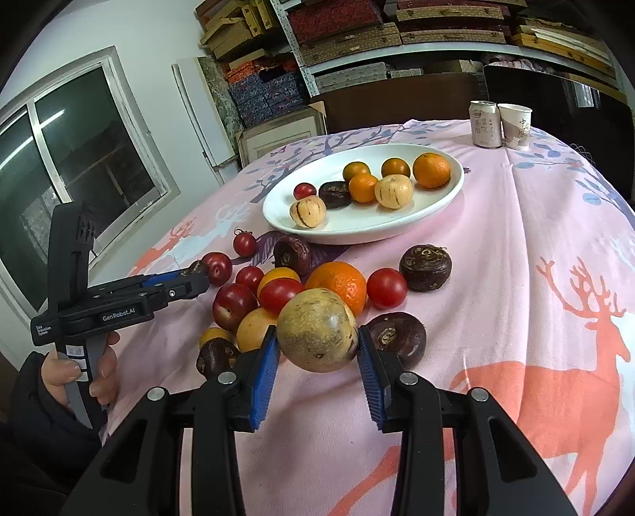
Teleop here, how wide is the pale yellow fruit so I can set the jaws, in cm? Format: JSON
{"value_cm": 3.6}
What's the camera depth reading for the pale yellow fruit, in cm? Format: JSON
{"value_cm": 9.7}
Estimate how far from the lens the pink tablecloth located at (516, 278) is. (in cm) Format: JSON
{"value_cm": 14.3}
